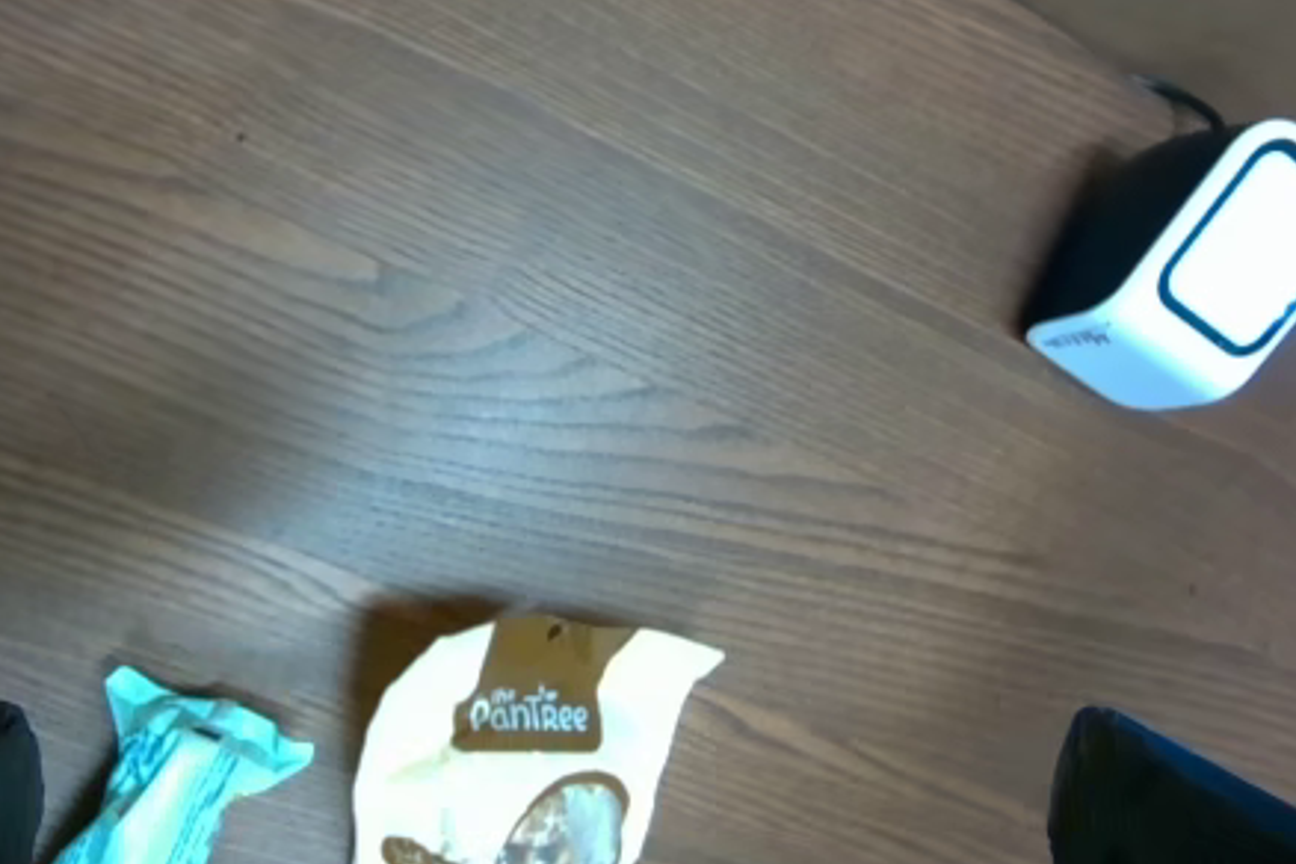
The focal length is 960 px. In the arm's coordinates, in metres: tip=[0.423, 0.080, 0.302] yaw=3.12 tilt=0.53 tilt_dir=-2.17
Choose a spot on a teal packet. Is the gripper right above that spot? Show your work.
Teal packet: at (208, 756)
Where the gripper would land: (298, 488)
Gap right in the picture ≈ -0.034 m
Gap up in the picture ≈ -0.095 m
Picture right, in the arm's axes = (cos(yaw), sin(yaw)) = (cos(3.12), sin(3.12)) = (-1.000, 0.022)
Picture up, in the arm's axes = (-sin(yaw), cos(yaw)) = (-0.022, -1.000)
Move = gap right × picture right + gap up × picture up = -0.034 × (-1.000, 0.022) + (-0.095) × (-0.022, -1.000) = (0.036, 0.094) m
Goal = tip + move = (0.423, 0.080) + (0.036, 0.094) = (0.459, 0.174) m
Length of the move = √(0.036² + 0.094²) = 0.101 m
Lined up (within 0.02 m)? 0.101 ≥ 0.02, so no
